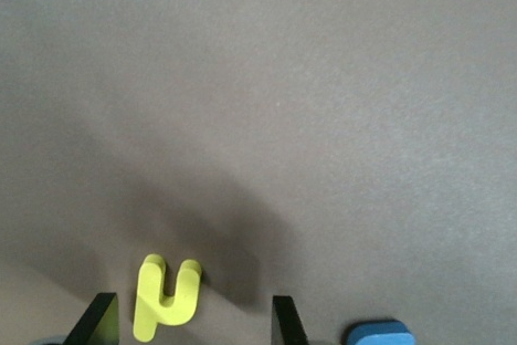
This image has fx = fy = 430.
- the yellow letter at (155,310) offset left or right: 0.015 m to the left
